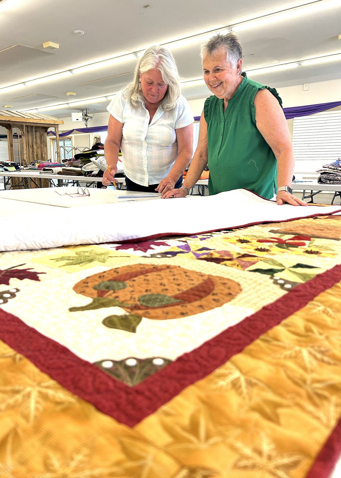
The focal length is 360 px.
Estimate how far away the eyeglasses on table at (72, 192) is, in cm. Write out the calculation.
Opposite edges: (54, 191), (88, 190)
Actual span ≈ 18.0 cm
Span in the image = √((88 − 54)² + (191 − 190)²) = 34 px
Depth = focal length × actual span ÷ span in the image = 360 × 18.0 ÷ 34 = 190.6 cm
